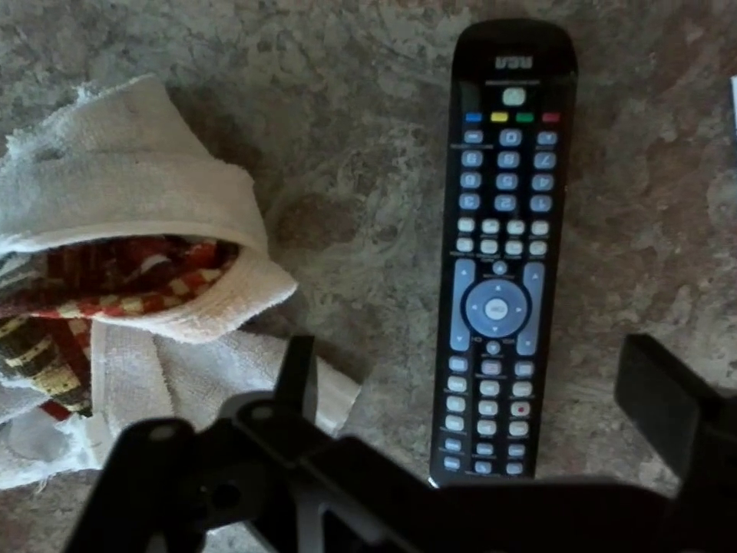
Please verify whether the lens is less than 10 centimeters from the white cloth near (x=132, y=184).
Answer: no
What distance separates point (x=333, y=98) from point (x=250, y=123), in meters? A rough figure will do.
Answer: 0.04 meters
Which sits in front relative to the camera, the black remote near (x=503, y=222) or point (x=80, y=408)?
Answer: the black remote near (x=503, y=222)
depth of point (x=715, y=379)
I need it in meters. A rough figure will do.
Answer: 0.25 meters
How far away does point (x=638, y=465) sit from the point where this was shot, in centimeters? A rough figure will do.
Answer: 27 centimeters
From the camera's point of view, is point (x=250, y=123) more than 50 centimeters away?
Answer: no
